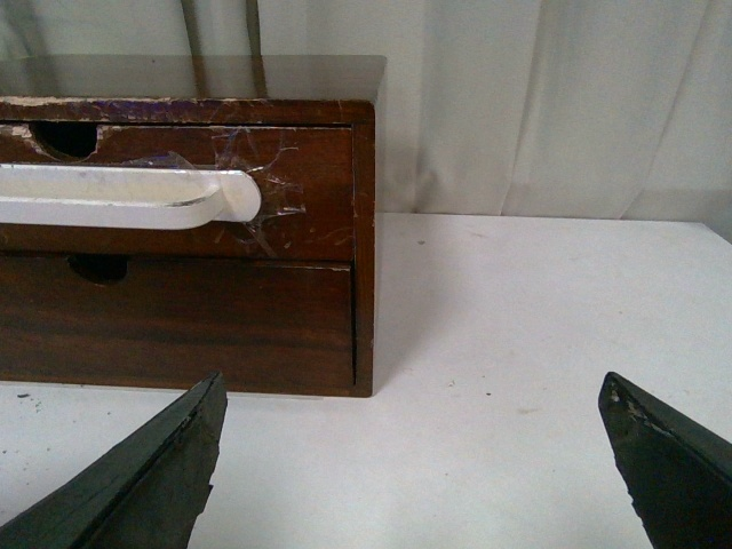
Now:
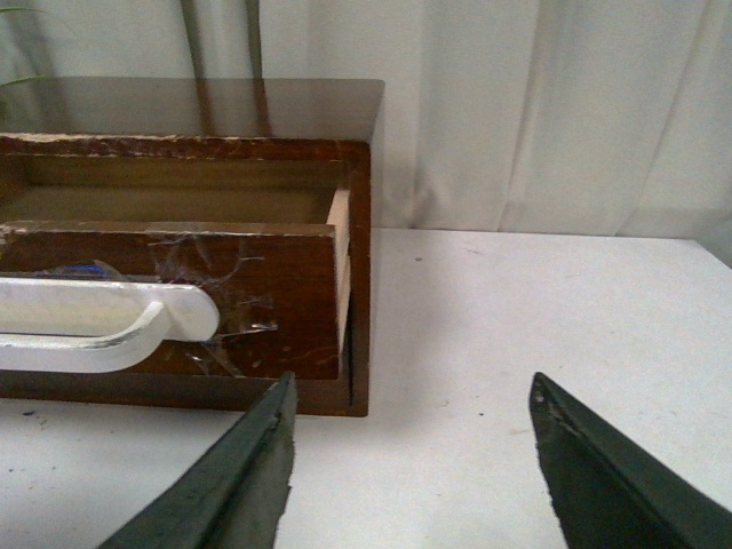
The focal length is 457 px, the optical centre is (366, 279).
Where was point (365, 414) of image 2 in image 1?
[369, 395]
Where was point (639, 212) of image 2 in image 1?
[646, 194]
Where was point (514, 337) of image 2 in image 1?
[520, 318]
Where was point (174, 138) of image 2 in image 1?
[169, 100]
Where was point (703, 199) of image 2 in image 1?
[712, 180]
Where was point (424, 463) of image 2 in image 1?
[431, 443]
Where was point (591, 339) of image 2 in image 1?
[599, 319]
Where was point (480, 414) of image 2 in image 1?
[488, 394]
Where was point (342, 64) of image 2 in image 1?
[342, 42]
